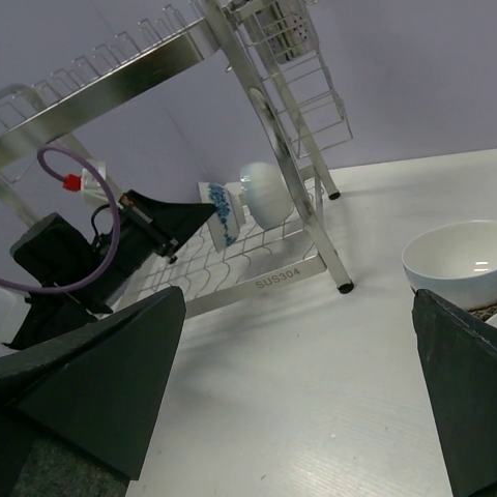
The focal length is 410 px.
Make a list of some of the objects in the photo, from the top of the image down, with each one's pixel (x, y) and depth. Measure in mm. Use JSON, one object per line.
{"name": "metal utensil holder", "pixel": [280, 38], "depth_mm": 563}
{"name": "white bowl", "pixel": [269, 202], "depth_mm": 659}

